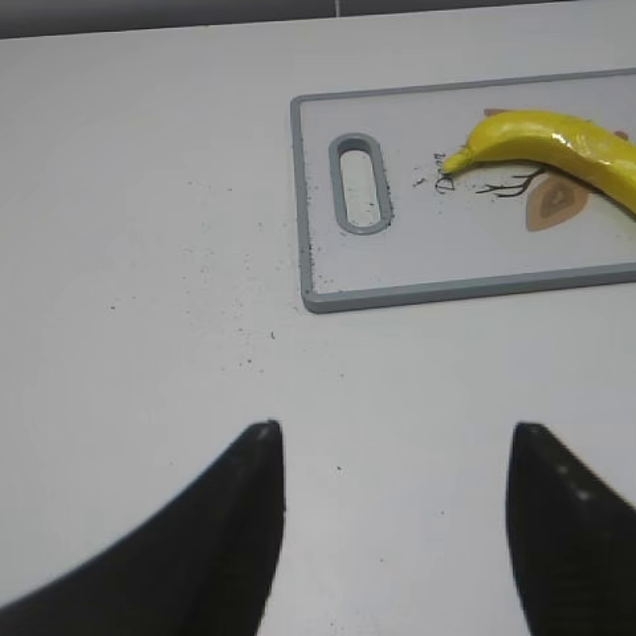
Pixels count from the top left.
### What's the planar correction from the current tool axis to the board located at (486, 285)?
62 millimetres to the right, then 66 millimetres down

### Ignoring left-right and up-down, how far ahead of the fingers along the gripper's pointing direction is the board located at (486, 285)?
Approx. 295 millimetres

